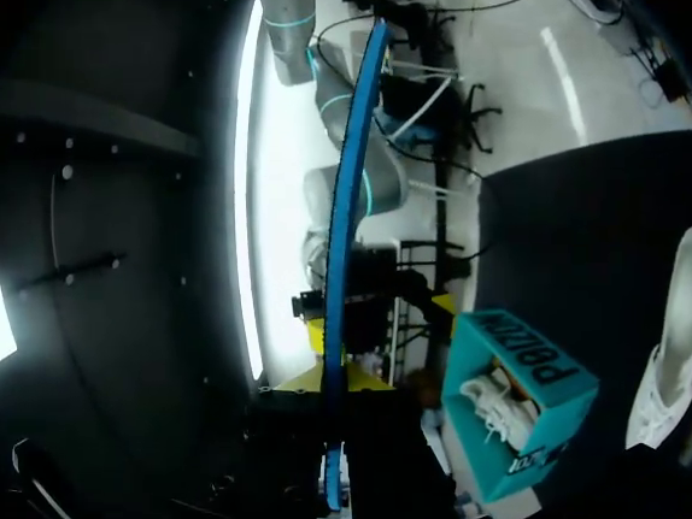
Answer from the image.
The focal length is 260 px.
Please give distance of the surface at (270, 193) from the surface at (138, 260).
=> 178.1 centimeters.
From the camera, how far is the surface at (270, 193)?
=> 302.0 centimeters.
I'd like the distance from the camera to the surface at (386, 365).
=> 296.2 centimeters.
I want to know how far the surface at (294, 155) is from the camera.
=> 293.0 centimeters.
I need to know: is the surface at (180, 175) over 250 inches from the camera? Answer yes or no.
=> No.
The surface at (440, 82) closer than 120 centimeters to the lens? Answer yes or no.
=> No.
